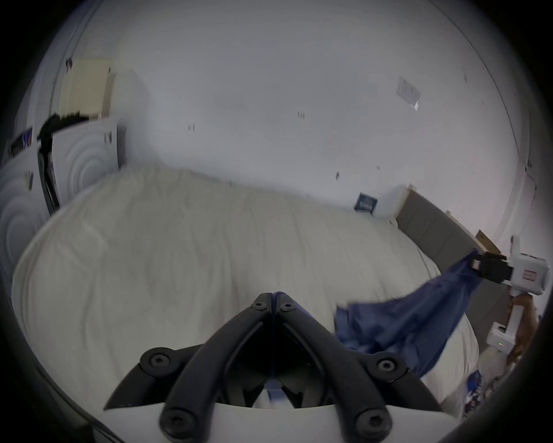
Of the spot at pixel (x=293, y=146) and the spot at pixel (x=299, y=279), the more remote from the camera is the spot at pixel (x=293, y=146).
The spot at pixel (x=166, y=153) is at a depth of 89.0 centimeters.
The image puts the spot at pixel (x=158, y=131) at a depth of 80.6 centimeters.
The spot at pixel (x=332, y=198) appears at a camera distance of 108.7 centimeters.
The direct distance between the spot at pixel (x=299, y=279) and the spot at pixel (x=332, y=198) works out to 79.5 centimeters.
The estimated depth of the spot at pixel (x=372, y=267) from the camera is 55.6 centimeters.
